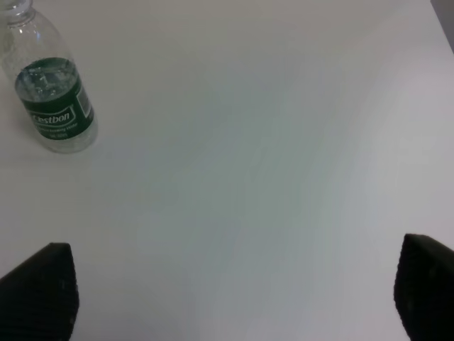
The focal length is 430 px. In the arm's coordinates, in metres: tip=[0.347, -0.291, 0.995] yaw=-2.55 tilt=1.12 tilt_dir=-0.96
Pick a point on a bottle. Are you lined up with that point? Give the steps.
Bottle: at (38, 64)
Where the gripper would land if lowered straight down: below the image
Gap right in the image ~ -0.145 m
Gap up in the image ~ 0.231 m
Image right, in the arm's axes = (cos(yaw), sin(yaw)) = (cos(-2.55), sin(-2.55)) = (-0.830, -0.558)
Image up, in the arm's axes = (-sin(yaw), cos(yaw)) = (0.558, -0.830)
Move = gap right * image right + gap up * image up = -0.145 * (-0.830, -0.558) + 0.231 * (0.558, -0.830) = (0.249, -0.111) m
Goal = tip + move = (0.347, -0.291) + (0.249, -0.111) = (0.596, -0.402) m
Length of the move = sqrt(0.249**2 + (-0.111)**2) = 0.273 m
Lined up (within 0.02 m)? 0.273 >= 0.02, so no
